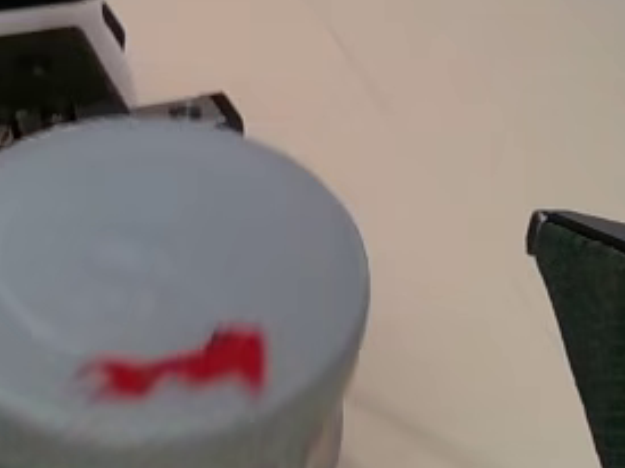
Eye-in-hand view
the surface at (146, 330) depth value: 0.087 m.
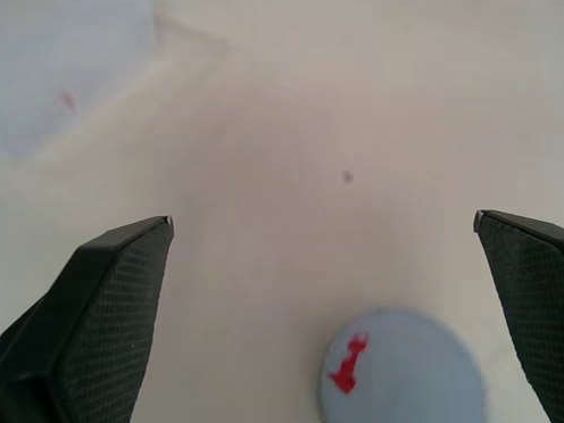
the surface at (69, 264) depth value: 0.072 m.
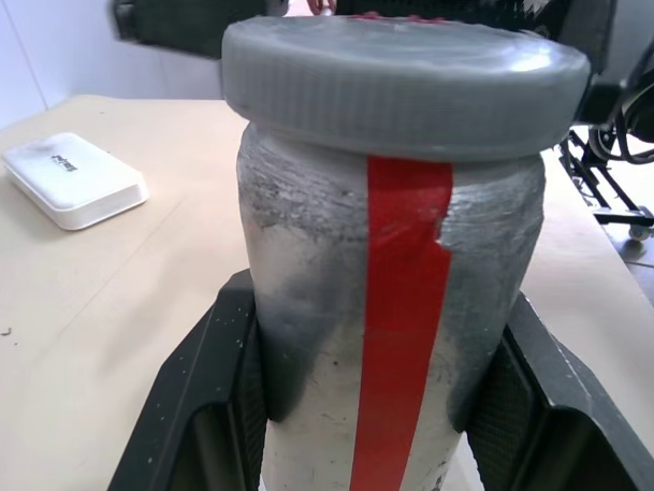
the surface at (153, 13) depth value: 0.082 m.
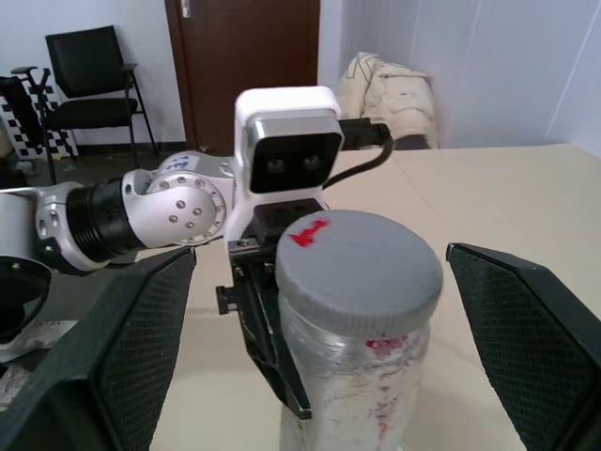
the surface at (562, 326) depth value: 0.062 m.
